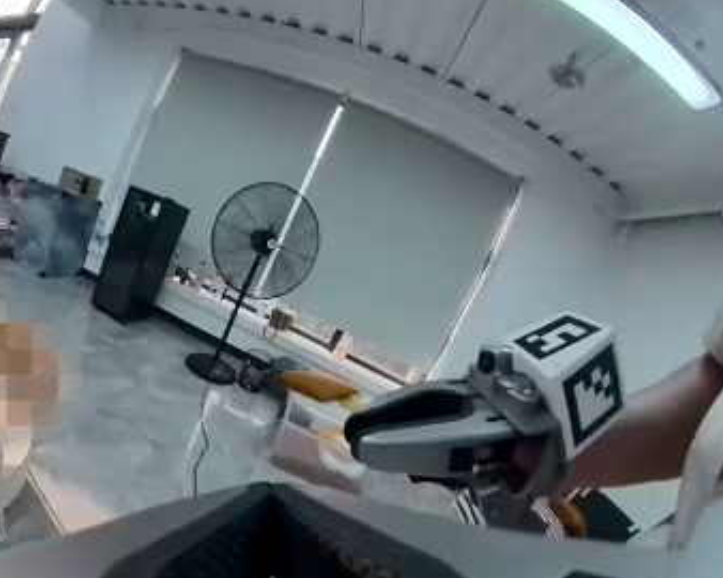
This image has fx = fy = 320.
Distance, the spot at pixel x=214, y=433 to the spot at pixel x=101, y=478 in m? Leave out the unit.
0.73
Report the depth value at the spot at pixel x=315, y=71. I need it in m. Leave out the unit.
2.76
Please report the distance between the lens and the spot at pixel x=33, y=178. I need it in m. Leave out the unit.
1.96
